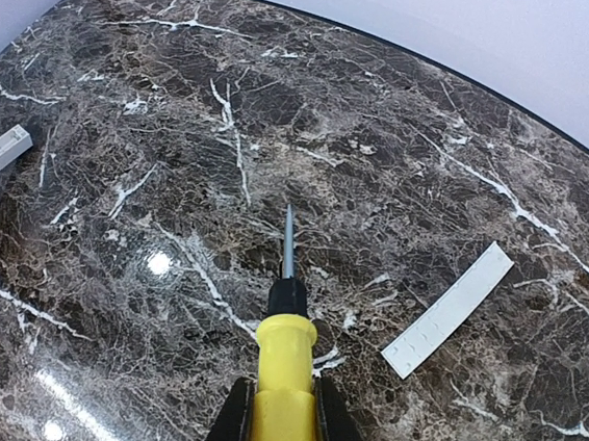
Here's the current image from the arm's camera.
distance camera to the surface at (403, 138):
34.6 cm
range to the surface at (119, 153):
33.9 cm
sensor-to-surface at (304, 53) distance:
39.8 cm
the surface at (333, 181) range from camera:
32.6 cm
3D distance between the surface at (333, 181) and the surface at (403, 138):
9.1 cm
